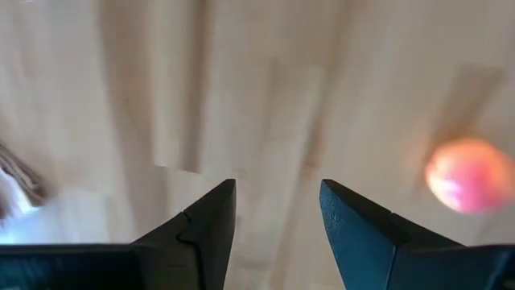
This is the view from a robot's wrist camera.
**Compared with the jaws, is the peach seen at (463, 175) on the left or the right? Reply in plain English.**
The peach seen at (463, 175) is positioned to the gripper's right.

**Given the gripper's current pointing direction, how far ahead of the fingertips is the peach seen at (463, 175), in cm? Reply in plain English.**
For the fingertips to be even with the peach seen at (463, 175), the arm must advance 7.2 cm.

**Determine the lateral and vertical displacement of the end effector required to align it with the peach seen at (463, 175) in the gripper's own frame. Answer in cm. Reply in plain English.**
The alignment correction needed for the peach seen at (463, 175) in the end effector's frame is 13.6 cm to the right and 2.7 cm down.

